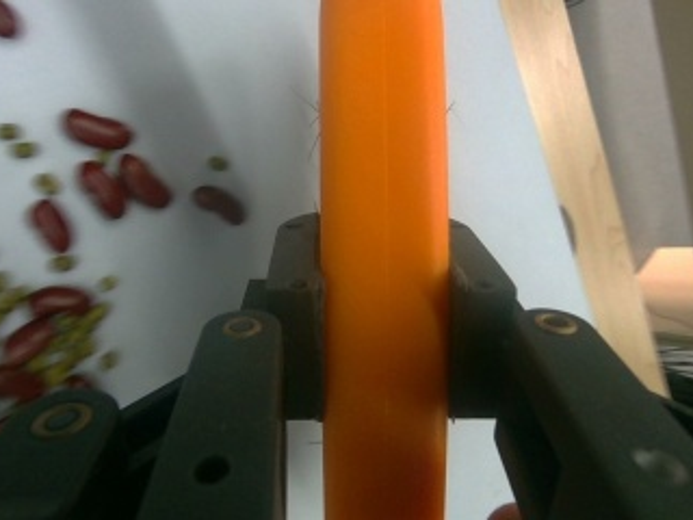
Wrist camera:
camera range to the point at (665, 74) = 112 centimetres
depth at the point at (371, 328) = 7 centimetres
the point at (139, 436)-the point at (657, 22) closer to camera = The point at (139, 436)
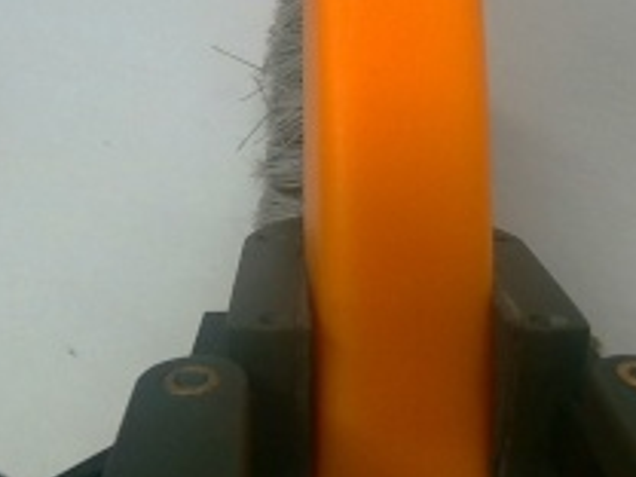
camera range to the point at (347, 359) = 8 centimetres
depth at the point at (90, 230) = 17 centimetres
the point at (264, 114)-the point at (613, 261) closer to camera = The point at (613, 261)
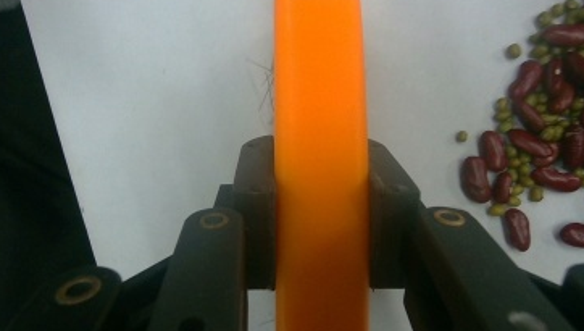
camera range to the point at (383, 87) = 14 centimetres
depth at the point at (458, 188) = 13 centimetres
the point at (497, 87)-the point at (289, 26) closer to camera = The point at (289, 26)
